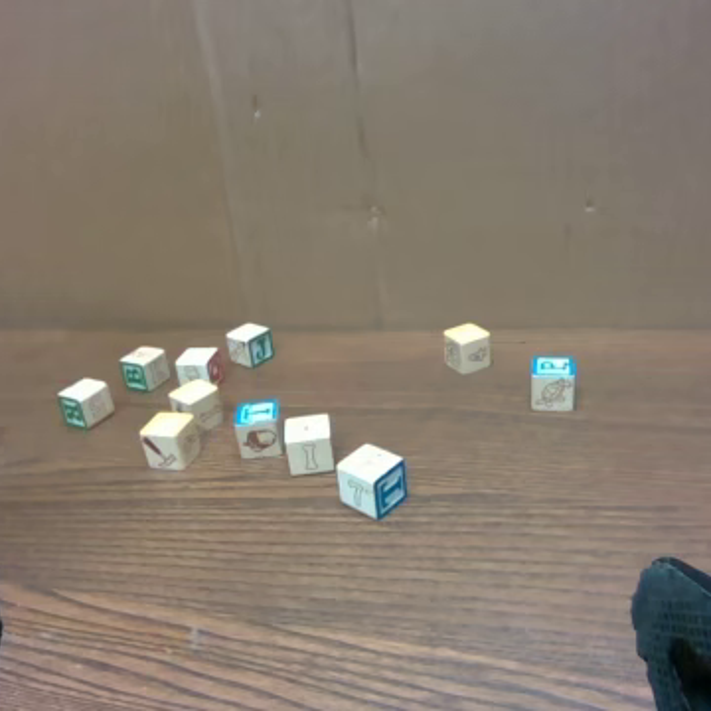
### So in this frame, is the gripper off to the left or the right of the printed cube at (372, 467)?
(A) right
(B) left
B

### Which way do you shift the gripper sideways to widen the gap between it and the bee cube at (170, 433)?
(A) right
(B) left
A

